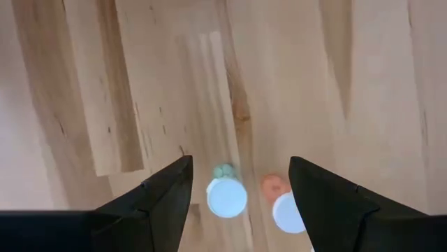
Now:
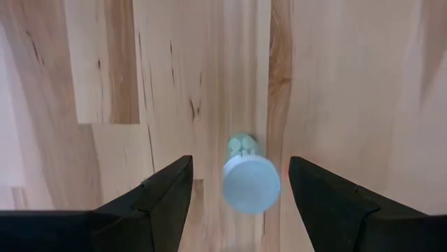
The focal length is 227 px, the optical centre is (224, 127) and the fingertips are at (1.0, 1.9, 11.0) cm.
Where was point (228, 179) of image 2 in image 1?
[211, 196]
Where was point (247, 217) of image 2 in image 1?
[237, 225]
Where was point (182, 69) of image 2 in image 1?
[170, 123]
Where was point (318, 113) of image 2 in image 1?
[275, 139]
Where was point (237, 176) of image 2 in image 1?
[219, 193]
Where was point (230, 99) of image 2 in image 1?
[208, 138]
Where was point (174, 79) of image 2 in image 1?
[166, 132]
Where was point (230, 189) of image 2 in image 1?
[216, 203]
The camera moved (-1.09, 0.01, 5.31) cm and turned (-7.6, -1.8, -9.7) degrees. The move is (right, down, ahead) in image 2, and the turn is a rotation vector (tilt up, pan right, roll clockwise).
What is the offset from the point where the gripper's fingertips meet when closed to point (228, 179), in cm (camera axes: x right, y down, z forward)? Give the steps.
In image 1: (211, 196)
Lens distortion: small
With the camera's turn undone = (211, 196) rotated by (7.6, 1.8, 9.7) degrees = (210, 162)
Disparity in x = 210 - 228 = -18 px
Pixels from centre = 210 - 224 = -14 px
Depth = (focal length * move right - pixels from centre * move ahead) / disparity = (227 * (-1.09) - (-14) * 5.31) / (-18) = (-247.43 - (-74.34)) / (-18) = -173.09 / (-18) = 9.6 cm
Right of the camera = (x - centre x) * depth / focal length = (228 - 224) * 9.6 / 227 = 0.2 cm
Down from the camera = (y - centre y) * depth / focal length = (179 - 127) * 9.6 / 227 = 2.2 cm
From the fingertips = (right, down, depth) - fingertips = (0.2, 2.2, 9.6) - (1.0, 1.9, 11.0) = (-0.8, 0.3, -1.4) cm
Would closing now pinch that exact spot? yes
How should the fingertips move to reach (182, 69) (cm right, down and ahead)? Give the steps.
In image 1: (170, 123)
Lens distortion: small
With the camera's turn undone = (170, 123) rotated by (7.6, 1.8, 9.7) degrees = (181, 84)
Disparity in y = 84 - 69 = 15 px
Pixels from centre = 84 - 127 = -43 px
Depth = (focal length * move down - pixels from centre * move ahead) / disparity = (227 * 0.01 - (-43) * 5.31) / 15 = (2.27 - (-228.33)) / 15 = 230.6 / 15 = 15.4 cm
Right of the camera = (x - centre x) * depth / focal length = (182 - 224) * 15.4 / 227 = -2.8 cm
Down from the camera = (y - centre y) * depth / focal length = (69 - 127) * 15.4 / 227 = -3.9 cm
From the fingertips = (right, down, depth) - fingertips = (-2.8, -3.9, 15.4) - (1.0, 1.9, 11.0) = (-3.8, -5.8, 4.4) cm
Would closing now pinch that exact spot? no
